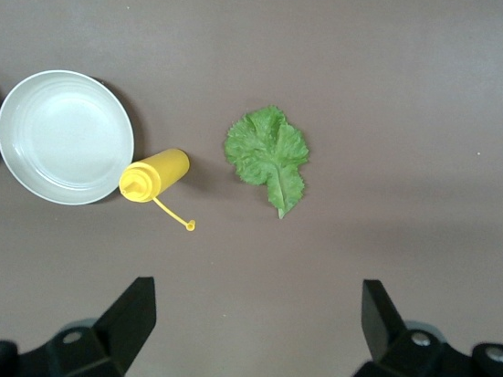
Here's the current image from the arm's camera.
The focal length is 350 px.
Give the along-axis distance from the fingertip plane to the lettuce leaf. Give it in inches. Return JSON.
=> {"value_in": 14.5}
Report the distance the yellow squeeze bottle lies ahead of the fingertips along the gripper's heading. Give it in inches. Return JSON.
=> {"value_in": 9.3}
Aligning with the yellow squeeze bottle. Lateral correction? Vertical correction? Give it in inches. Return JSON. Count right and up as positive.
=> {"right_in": -5.5, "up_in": 0.5}
